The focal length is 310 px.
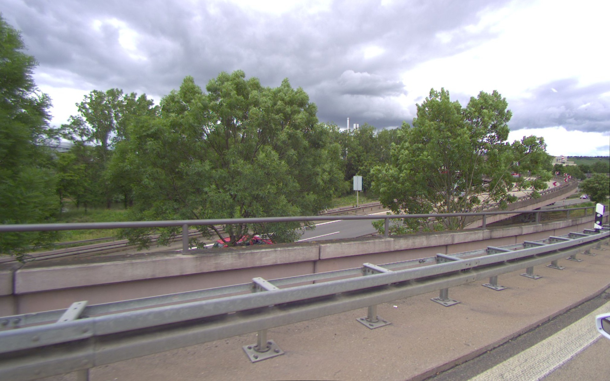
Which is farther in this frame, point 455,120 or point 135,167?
point 455,120

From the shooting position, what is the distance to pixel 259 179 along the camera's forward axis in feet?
27.3

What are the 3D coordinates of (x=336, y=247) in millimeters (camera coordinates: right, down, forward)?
(1780, 3227, 19203)

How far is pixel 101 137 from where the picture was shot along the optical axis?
192 feet

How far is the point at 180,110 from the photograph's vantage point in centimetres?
1033

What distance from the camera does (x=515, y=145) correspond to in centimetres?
1321

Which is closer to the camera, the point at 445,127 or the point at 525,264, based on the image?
the point at 525,264

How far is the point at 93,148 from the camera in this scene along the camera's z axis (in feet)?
209

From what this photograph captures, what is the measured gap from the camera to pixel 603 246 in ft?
28.8

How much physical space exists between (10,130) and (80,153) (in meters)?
62.5

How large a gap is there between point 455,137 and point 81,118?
67.2 m

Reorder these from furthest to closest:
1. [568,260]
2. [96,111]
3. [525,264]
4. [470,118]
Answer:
[96,111], [470,118], [568,260], [525,264]

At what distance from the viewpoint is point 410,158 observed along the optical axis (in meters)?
12.3

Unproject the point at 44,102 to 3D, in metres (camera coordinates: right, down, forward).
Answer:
(-6.43, -2.13, 7.67)

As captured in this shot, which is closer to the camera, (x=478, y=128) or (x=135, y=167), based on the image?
(x=135, y=167)

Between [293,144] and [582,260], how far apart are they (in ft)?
28.1

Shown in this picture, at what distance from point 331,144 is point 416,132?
492 cm

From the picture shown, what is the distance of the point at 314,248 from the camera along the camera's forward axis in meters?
17.9

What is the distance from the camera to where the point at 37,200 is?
266 inches

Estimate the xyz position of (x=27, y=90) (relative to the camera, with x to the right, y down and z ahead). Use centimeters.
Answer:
(-674, -237, 753)

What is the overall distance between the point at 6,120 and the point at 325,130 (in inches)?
300

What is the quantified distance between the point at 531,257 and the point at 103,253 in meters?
22.5

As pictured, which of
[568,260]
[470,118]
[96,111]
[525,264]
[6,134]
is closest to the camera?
[525,264]
